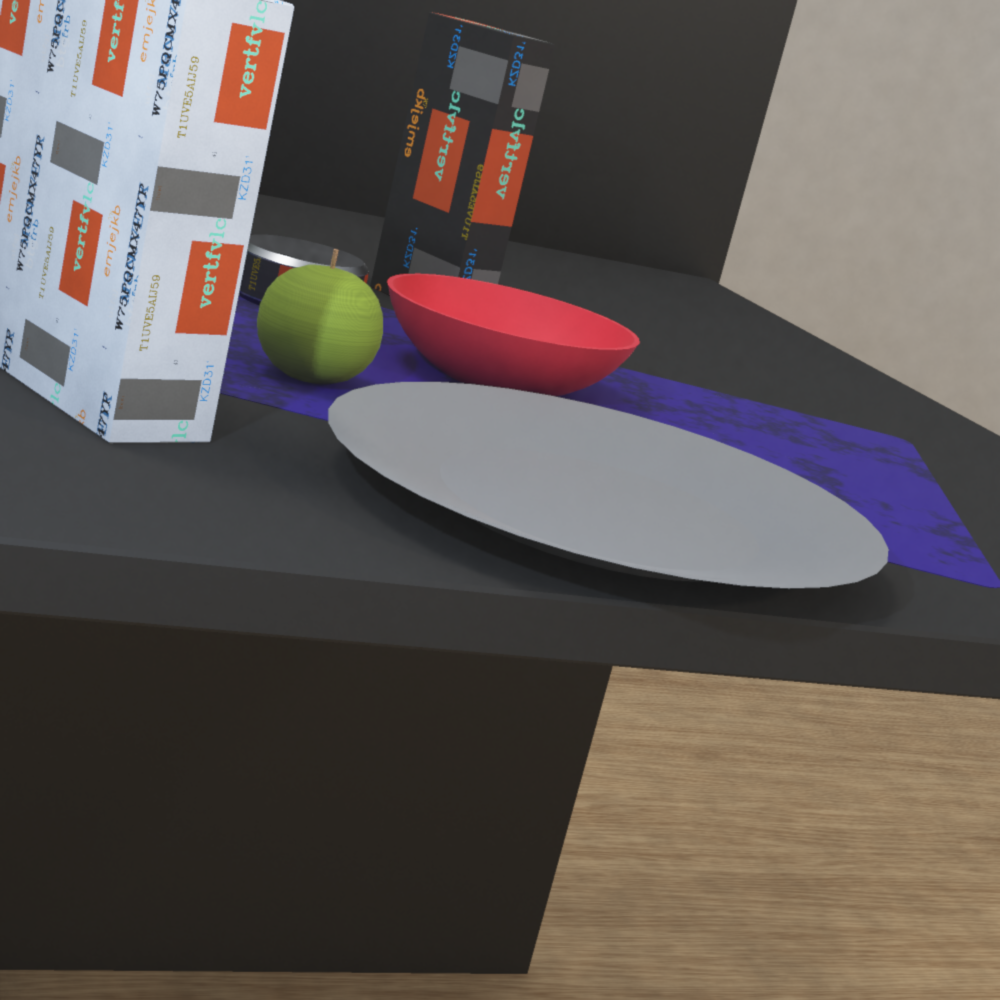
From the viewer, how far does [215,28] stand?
677 mm

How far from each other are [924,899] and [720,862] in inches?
11.72

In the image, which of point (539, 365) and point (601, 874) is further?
point (601, 874)

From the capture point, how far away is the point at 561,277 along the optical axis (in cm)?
145.5

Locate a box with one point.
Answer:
[462,152]

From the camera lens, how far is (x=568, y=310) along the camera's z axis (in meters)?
1.063

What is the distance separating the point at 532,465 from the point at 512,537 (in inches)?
4.70

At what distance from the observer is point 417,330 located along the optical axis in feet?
3.145

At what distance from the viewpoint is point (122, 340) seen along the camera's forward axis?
707 millimetres

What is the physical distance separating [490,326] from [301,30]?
1.731 ft

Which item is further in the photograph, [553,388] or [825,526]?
[553,388]

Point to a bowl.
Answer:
(504, 351)

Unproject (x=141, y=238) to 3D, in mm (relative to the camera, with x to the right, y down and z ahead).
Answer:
(-149, -109, 694)

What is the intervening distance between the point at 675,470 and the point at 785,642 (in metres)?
0.176

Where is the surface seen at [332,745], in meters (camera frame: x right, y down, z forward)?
(-0.173, 0.254, 1.725)

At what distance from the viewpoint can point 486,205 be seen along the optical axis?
1122 mm

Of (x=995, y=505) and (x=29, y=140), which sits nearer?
(x=29, y=140)

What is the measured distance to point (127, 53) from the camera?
27.44 inches

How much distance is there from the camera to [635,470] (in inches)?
34.08
